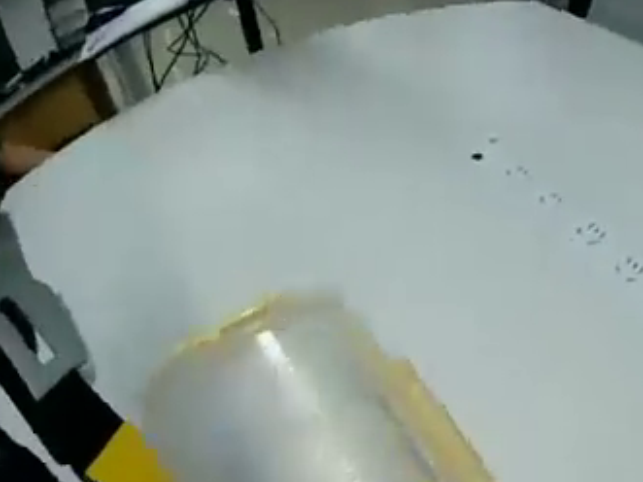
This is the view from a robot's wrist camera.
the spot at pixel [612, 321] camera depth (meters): 0.216
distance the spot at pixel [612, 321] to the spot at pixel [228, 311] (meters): 0.265
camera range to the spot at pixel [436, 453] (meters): 0.188
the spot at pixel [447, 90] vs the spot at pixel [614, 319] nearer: spot at pixel [614, 319]
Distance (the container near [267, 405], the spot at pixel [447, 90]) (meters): 0.407
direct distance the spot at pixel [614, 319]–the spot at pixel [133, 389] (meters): 0.334
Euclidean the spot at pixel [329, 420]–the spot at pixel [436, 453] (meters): 0.063
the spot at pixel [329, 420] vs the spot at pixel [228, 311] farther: spot at pixel [228, 311]
